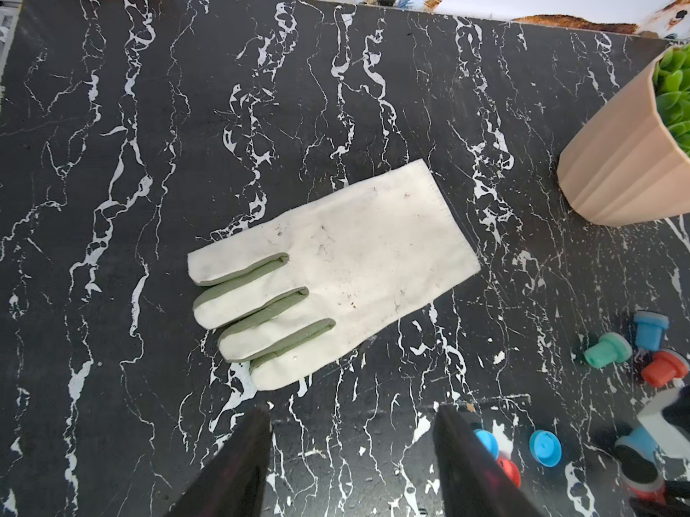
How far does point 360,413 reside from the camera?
0.888 ft

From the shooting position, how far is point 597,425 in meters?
0.29

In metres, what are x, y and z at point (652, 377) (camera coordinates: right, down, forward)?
(0.304, 0.110, 0.297)

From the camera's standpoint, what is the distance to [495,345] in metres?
0.30

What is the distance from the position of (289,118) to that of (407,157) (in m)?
0.14

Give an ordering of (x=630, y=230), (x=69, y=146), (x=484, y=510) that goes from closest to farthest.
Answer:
(x=484, y=510)
(x=69, y=146)
(x=630, y=230)

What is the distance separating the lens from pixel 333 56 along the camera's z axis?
1.178ft

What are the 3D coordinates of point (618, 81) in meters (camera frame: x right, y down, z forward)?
(0.382, -0.233, 0.410)

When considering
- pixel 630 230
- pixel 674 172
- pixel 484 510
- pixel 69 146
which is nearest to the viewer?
pixel 484 510

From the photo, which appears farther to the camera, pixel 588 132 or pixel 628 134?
pixel 588 132

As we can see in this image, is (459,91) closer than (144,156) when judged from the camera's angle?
No

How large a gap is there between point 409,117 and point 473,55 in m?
0.14

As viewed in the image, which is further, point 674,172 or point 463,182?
point 463,182

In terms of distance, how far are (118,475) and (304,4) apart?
480 millimetres

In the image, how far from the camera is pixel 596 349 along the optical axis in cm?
29.8

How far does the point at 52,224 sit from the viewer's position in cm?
27.9

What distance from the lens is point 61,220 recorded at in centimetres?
28.0

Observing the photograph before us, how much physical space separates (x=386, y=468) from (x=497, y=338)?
0.15m

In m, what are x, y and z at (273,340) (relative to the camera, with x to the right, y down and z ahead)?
(-0.060, 0.064, 0.264)

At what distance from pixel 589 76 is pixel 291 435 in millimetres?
552

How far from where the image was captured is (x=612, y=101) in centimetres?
28.5

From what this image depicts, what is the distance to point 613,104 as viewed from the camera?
0.917 feet

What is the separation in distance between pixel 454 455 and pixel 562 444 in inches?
11.51
